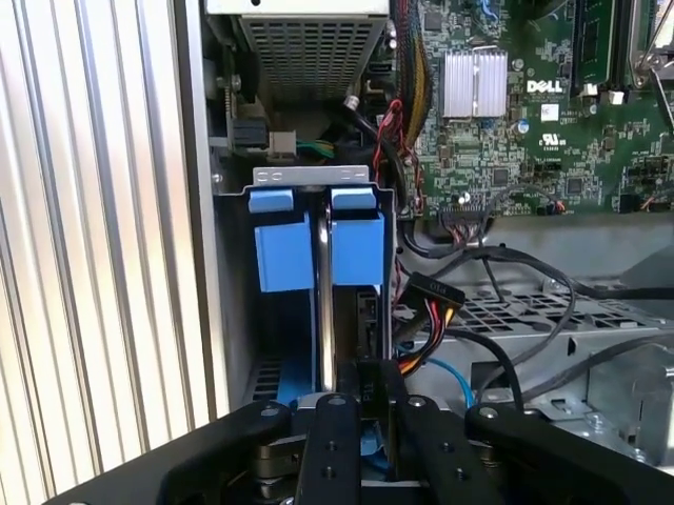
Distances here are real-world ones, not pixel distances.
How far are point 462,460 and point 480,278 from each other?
25.9 centimetres

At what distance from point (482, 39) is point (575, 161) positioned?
113 millimetres

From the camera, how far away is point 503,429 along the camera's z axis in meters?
0.098

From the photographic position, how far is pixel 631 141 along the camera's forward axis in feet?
1.012

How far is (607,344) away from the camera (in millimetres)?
242

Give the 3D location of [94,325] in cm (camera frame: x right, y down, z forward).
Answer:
(-19.0, 5.3, 32.2)

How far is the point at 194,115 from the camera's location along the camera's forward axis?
5.49 inches

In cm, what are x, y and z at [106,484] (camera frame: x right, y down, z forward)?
(-4.4, 4.3, 7.9)

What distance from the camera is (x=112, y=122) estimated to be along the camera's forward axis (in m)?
0.298

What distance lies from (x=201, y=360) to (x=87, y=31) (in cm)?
25.3

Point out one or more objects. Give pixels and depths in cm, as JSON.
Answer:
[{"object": "disk", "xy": [330, 305], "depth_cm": 17.4}]

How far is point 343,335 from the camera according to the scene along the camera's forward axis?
176 millimetres

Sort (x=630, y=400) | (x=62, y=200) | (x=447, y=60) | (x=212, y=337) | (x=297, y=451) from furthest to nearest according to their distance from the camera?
(x=62, y=200) → (x=447, y=60) → (x=630, y=400) → (x=212, y=337) → (x=297, y=451)

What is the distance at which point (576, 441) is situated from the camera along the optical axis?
0.092 metres

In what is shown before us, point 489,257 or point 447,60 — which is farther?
point 489,257

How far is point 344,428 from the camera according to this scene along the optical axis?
0.098 meters

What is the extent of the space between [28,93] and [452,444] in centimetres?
35.2
